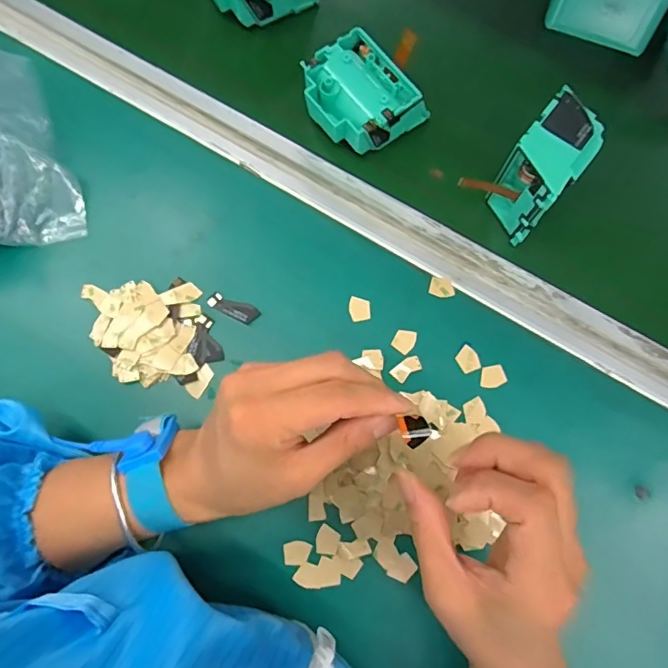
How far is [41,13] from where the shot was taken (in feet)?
1.301

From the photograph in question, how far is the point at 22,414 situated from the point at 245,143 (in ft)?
0.790

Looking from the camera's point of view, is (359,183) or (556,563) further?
(359,183)

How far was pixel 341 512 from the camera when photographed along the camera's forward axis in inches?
12.79

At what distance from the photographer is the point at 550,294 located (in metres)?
0.358

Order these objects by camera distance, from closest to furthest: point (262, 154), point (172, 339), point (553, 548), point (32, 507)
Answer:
point (553, 548)
point (32, 507)
point (172, 339)
point (262, 154)

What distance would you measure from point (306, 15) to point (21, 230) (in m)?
0.286

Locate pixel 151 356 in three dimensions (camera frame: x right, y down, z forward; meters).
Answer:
(-0.123, 0.015, 0.343)

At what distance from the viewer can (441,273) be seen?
1.184ft

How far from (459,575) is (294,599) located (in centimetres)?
13.3

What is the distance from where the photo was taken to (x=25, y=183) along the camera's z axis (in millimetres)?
352

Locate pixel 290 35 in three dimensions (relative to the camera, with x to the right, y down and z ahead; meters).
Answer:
(-0.036, -0.249, 0.424)

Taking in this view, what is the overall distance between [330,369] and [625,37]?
0.358 m

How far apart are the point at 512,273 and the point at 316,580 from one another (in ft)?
0.809

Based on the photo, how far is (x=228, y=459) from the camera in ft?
0.774

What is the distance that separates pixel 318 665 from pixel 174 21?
1.611 ft

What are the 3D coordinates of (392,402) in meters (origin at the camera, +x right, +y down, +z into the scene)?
(0.028, 0.033, 0.246)

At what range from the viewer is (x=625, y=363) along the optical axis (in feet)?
1.132

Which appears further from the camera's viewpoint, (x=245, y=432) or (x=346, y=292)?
(x=346, y=292)

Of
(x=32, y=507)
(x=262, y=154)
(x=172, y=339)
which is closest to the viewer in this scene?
(x=32, y=507)

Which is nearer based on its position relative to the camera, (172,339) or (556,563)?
(556,563)

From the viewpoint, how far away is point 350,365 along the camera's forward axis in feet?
0.810

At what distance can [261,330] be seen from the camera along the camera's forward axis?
354 millimetres
